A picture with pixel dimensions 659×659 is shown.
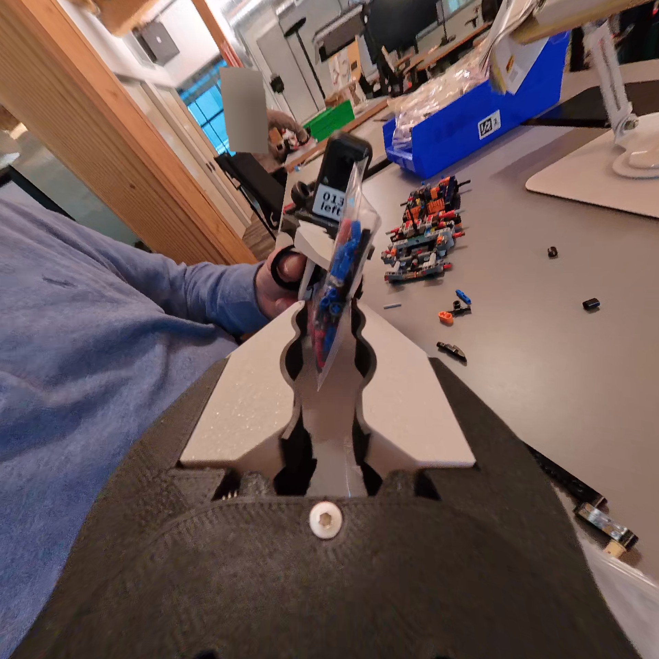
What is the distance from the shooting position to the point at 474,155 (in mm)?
542

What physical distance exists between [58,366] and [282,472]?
202 millimetres

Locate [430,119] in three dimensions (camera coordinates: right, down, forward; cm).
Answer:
(18.3, -38.1, 50.1)

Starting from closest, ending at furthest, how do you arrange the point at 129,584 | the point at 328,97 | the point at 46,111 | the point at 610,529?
the point at 129,584 < the point at 610,529 < the point at 46,111 < the point at 328,97

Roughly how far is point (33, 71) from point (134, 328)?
68.2 centimetres

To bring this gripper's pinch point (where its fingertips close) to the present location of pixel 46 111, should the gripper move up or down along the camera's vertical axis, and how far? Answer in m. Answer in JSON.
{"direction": "up", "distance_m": 0.437}

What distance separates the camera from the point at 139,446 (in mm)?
65

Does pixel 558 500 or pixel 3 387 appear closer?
pixel 558 500

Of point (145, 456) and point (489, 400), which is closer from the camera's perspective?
point (145, 456)

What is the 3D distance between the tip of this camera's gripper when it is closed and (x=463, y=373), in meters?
0.16

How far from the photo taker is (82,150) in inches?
24.27

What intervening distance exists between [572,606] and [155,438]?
0.281ft

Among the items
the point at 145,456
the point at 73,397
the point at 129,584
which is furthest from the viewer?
the point at 73,397

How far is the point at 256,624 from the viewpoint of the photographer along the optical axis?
0.127 ft

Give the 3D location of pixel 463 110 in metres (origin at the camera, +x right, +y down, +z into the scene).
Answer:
(0.242, -0.397, 0.501)

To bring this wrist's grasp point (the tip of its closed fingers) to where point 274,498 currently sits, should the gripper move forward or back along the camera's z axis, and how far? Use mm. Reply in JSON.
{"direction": "back", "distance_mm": 100}

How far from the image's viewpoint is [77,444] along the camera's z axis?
7.91 inches

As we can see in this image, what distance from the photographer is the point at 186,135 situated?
4.39 meters

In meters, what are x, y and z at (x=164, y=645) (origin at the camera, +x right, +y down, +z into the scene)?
(-0.022, 0.042, 0.037)

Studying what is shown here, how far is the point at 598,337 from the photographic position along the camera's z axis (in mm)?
209

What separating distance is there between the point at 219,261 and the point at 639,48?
2.79m

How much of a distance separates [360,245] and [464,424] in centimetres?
8.9

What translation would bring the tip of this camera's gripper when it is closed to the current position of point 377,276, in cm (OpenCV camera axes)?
(7.2, -6.6, 26.8)

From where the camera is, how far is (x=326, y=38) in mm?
1482

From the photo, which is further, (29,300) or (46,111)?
(46,111)

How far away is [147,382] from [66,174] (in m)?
4.13

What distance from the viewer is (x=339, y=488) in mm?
227
